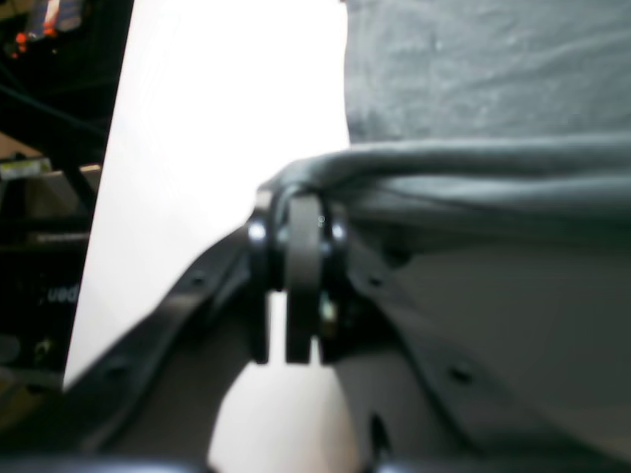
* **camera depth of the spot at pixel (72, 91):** 31.3 inches.
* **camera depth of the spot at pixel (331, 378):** 10.5 inches.
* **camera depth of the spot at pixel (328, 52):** 13.6 inches.
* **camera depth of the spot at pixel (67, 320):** 34.9 inches.
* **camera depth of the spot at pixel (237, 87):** 14.6 inches.
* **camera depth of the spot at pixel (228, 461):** 10.7 inches.
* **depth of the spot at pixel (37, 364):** 34.5 inches.
